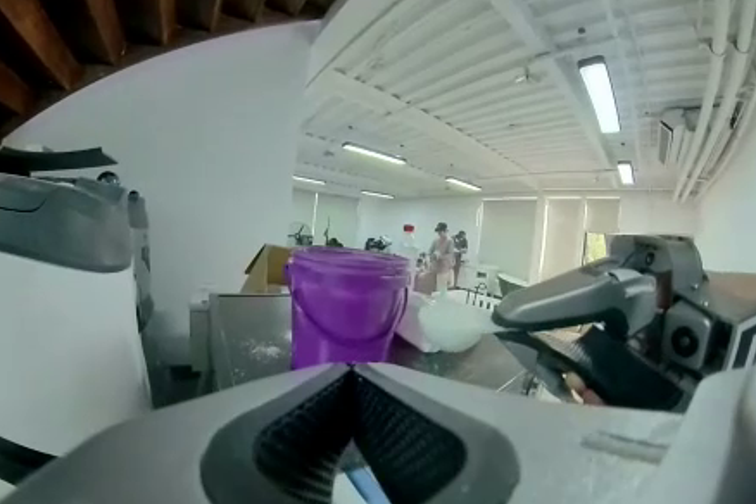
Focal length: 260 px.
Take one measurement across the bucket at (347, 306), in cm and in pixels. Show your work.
Actual size ≈ 13.7 cm
Edge pixels: (292, 308), (404, 308)
Apparent size = 404 - 292 = 112 px
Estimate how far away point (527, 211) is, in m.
4.783
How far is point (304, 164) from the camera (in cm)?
501.7
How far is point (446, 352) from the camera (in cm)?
41.5
